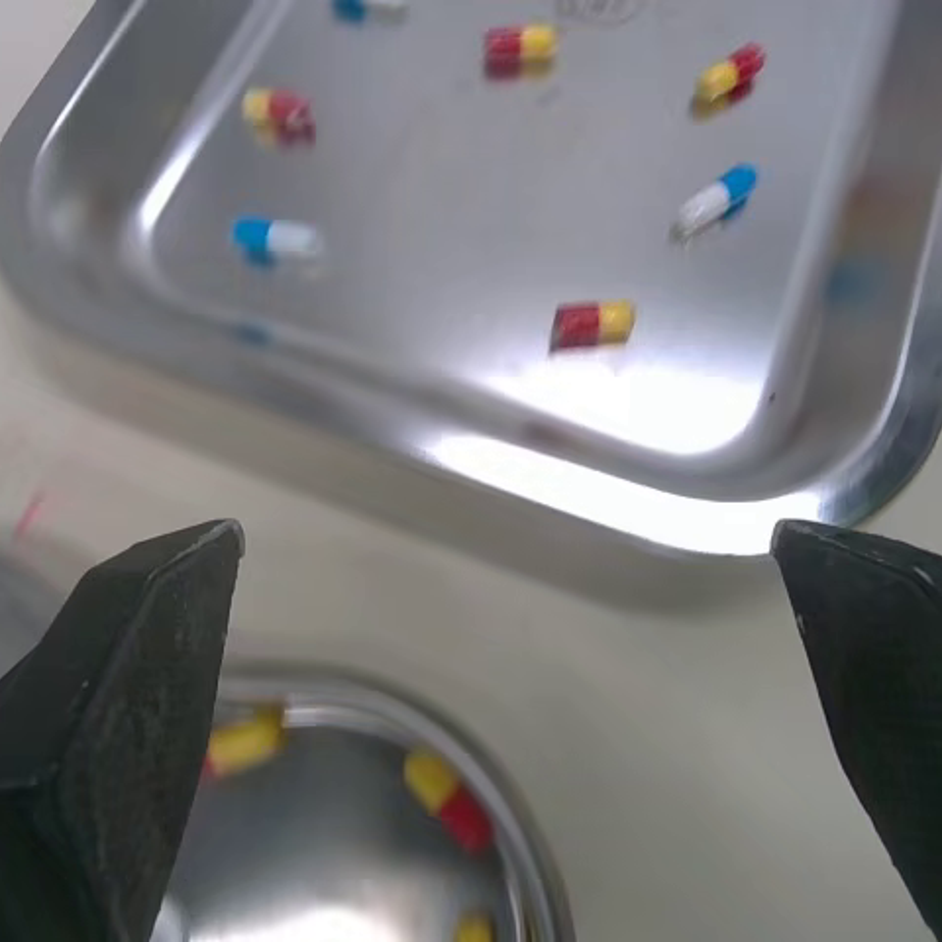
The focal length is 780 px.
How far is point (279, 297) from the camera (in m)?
0.196
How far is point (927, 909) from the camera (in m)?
0.072
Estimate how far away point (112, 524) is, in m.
0.177
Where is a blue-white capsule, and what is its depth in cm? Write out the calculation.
Position in the image: (727, 195)
Edges: (675, 232), (756, 173)
Span in the image = sqrt((756 - 675)^2 + (232 - 173)^2) = 100 px
Real span: about 2.3 cm
Distance = focal length * real span / span in the image = 780 * 2.3 / 100 = 17.9 cm
